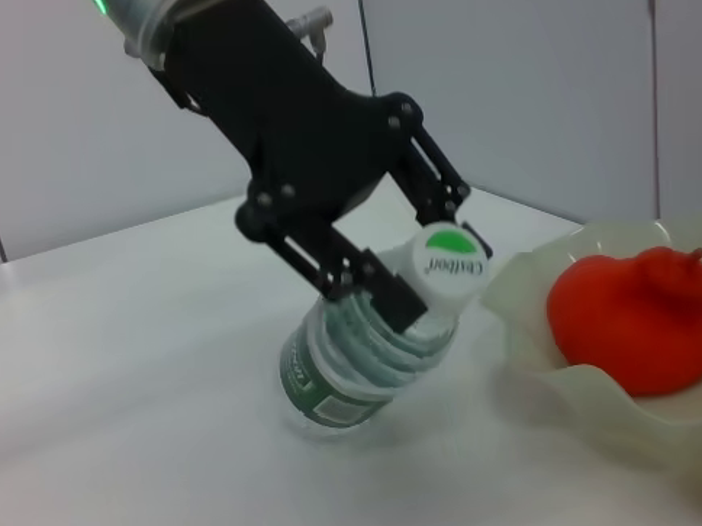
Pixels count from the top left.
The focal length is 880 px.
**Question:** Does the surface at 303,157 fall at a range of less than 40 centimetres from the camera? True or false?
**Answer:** true

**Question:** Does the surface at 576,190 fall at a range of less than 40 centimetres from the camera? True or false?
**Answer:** false

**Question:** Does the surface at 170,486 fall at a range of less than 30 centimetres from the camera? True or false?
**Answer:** false

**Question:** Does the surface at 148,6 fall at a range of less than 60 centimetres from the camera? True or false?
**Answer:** true

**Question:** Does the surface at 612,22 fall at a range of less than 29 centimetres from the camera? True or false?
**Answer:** false

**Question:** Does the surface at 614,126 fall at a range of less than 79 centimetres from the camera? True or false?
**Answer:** true

